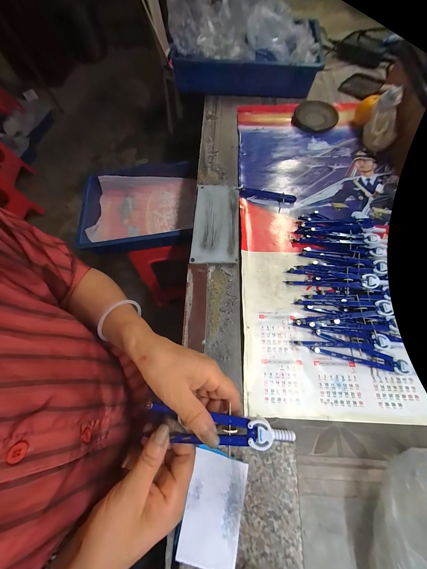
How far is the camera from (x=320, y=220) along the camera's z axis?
0.38 metres

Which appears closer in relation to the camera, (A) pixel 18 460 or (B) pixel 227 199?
(A) pixel 18 460

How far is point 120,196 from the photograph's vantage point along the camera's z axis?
67.9cm

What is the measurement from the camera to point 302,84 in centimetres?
54.7

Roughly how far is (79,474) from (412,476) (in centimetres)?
35.1

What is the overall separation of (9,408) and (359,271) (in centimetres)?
44.8

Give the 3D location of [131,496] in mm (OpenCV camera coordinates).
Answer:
(-70, 181, 159)

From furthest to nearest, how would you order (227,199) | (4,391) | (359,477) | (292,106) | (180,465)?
(292,106)
(227,199)
(359,477)
(180,465)
(4,391)

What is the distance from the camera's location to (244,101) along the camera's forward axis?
557 millimetres

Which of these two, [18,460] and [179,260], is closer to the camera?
[18,460]

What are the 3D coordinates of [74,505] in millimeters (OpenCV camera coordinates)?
(-125, 200, 169)

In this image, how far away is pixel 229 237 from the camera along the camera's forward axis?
377 mm

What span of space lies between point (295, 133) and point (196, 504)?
754 millimetres

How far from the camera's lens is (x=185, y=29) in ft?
1.76

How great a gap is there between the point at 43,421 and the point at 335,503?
1.132ft

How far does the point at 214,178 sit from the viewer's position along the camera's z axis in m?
0.45

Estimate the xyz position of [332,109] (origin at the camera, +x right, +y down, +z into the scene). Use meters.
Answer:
(0.337, -0.496, 0.530)

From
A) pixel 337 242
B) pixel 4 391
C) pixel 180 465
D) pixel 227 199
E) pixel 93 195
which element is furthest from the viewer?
pixel 93 195

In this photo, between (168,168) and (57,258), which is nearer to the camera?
(57,258)

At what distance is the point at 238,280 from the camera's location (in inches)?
13.76

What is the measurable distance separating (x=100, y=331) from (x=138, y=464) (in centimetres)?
15.6

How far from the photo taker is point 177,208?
2.088 ft

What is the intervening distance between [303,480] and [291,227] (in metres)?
0.40
